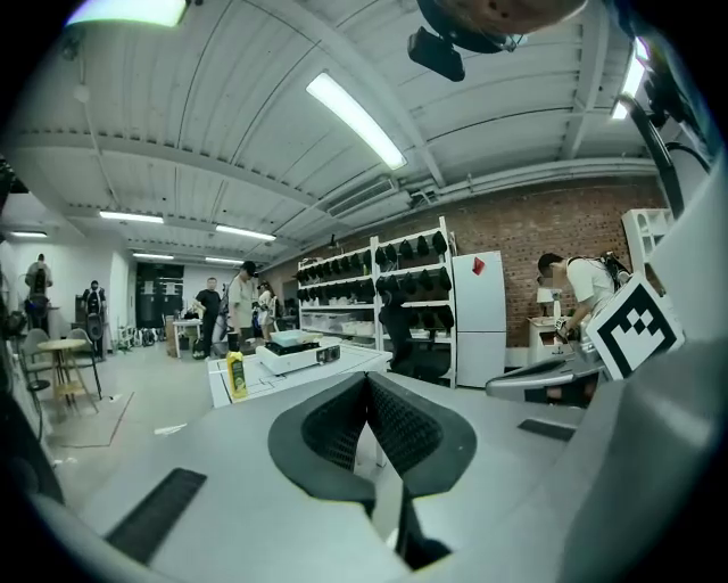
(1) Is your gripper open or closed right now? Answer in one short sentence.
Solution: My gripper looks closed, with the tips of its two fingers meeting.
(2) What is the depth value of the stove at (x=298, y=353), in m? Roughly is fine. Digits only.
Solution: 0.7
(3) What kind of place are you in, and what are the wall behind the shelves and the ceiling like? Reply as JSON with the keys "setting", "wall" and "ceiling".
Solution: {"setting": "indoor workshop or lab", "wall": "brick", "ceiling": "white with long light fixtures"}
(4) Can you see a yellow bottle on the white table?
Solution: Yes, near its left end.
